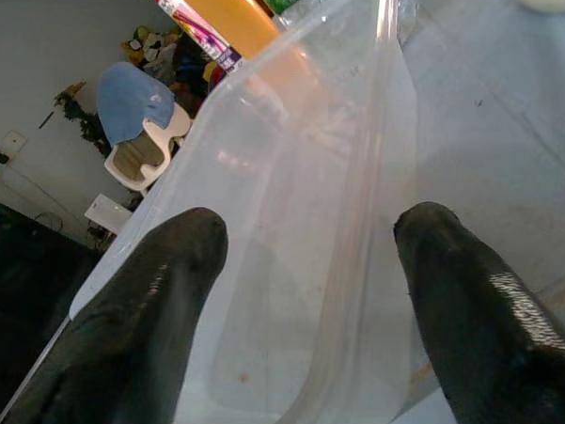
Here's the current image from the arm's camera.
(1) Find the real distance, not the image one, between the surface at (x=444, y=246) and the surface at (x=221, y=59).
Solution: 0.243 metres.
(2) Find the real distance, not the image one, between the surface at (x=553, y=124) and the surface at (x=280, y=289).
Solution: 0.109 metres.
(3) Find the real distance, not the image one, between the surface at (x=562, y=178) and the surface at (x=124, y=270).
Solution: 0.112 metres.
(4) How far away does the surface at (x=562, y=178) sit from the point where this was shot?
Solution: 0.103 metres.
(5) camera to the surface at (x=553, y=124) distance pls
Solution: 0.113 metres.
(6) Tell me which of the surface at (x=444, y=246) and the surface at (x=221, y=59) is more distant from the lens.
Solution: The surface at (x=221, y=59).
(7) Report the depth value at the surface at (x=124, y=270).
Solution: 0.071 metres.
